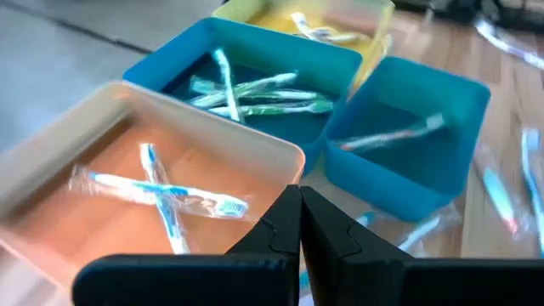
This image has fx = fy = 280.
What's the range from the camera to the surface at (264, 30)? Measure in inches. 15.7 in
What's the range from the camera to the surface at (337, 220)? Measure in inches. 3.0 in
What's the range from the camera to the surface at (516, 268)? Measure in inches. 1.4 in
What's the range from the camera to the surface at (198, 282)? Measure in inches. 1.4 in
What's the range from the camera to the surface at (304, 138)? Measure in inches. 13.6 in
